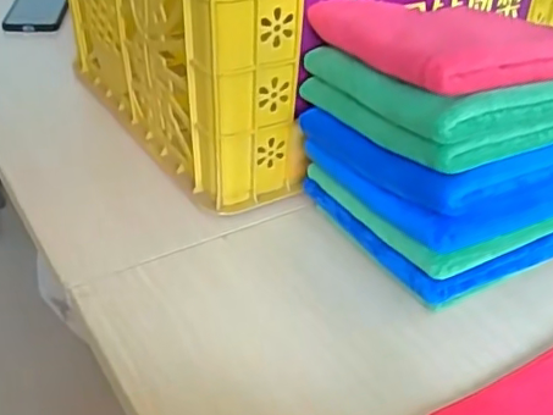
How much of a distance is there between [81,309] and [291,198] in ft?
0.72

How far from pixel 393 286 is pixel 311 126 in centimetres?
14.9

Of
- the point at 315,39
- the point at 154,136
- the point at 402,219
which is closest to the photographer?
the point at 402,219

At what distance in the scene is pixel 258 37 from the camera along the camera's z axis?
1.804ft

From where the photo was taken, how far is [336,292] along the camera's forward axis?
0.55 meters

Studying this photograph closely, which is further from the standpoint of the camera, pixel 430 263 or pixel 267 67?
pixel 267 67

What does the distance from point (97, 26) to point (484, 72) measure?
464 mm

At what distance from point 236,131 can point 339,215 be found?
11.6 cm

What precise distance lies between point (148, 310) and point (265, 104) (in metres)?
0.20

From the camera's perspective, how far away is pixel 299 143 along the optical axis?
63.4 centimetres

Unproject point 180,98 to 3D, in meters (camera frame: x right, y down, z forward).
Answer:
(-0.089, -0.101, 0.638)

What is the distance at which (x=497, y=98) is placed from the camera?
0.46 metres

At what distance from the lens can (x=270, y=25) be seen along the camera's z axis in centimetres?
54.7

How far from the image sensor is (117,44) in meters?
0.70

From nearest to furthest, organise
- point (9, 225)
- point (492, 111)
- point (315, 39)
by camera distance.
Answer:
1. point (492, 111)
2. point (315, 39)
3. point (9, 225)

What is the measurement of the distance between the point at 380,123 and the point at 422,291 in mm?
129

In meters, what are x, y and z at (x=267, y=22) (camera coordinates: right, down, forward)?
(-0.007, -0.146, 0.543)

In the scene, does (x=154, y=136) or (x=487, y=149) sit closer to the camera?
(x=487, y=149)

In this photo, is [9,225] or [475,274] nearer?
[475,274]

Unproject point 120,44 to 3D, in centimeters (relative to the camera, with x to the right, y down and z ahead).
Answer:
(-15.8, -16.5, 70.2)

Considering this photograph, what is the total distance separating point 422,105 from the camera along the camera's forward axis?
465mm

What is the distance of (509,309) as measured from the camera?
1.778 ft

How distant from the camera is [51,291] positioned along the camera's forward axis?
1.42m
